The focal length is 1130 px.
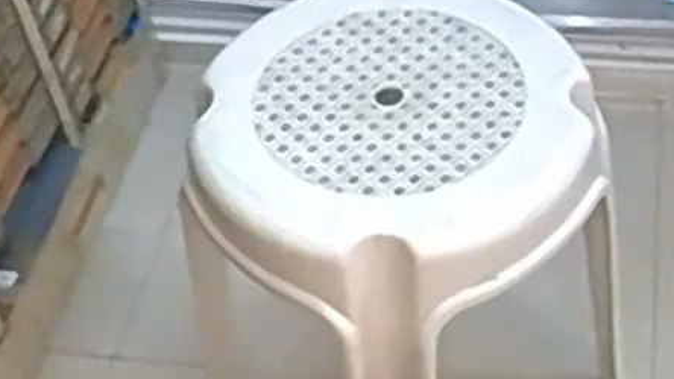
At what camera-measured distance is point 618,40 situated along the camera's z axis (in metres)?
1.506

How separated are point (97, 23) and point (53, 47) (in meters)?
0.128

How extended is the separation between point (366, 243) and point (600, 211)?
0.787 ft

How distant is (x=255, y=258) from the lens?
84.1 centimetres

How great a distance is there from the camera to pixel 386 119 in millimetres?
879

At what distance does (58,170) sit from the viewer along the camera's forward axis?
1.255 m

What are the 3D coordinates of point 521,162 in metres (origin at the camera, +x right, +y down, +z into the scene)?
(0.140, -0.020, 0.854)

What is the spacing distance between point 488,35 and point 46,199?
55.1 centimetres

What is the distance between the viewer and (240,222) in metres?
0.837

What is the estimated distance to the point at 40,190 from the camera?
1231 mm

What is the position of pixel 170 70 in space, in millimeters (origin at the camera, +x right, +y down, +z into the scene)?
(-220, -157, 1539)

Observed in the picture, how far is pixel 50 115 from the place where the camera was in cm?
126.3

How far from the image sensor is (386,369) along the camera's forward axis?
0.878 meters

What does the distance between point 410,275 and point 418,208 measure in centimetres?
4.8

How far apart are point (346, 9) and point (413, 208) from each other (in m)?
0.237

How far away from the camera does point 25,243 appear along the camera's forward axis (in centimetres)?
120.0

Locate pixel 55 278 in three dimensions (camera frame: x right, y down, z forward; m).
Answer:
(-0.298, 0.096, 1.221)
